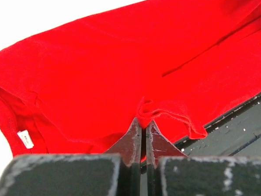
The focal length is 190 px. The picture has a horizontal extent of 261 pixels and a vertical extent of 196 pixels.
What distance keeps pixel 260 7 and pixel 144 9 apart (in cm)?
23.6

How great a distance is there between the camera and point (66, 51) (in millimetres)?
305

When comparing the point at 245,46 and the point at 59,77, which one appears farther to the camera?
the point at 245,46

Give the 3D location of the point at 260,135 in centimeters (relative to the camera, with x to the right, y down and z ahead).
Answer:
(25.4, 7.3, 34.3)

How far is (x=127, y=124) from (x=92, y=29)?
0.164 meters

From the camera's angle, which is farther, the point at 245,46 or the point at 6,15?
the point at 245,46

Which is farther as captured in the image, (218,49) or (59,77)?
(218,49)

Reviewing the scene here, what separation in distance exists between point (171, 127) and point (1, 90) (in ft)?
0.881

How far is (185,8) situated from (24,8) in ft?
0.861

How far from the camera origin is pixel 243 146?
33.8cm

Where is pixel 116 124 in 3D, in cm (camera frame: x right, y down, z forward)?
(-2.1, 4.2, 30.7)

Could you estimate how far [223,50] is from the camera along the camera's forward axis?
0.338m

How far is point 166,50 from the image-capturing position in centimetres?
32.5

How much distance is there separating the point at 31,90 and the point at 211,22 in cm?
32.8

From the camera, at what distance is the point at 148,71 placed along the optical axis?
0.321 m

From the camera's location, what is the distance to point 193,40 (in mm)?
332

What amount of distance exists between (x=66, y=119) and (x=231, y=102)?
0.950ft

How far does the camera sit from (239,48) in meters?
0.342

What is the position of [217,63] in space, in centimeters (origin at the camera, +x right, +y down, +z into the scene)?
(16.2, -6.4, 33.6)

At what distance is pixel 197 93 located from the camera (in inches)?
12.97

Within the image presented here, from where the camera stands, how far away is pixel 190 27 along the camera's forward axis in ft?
1.088
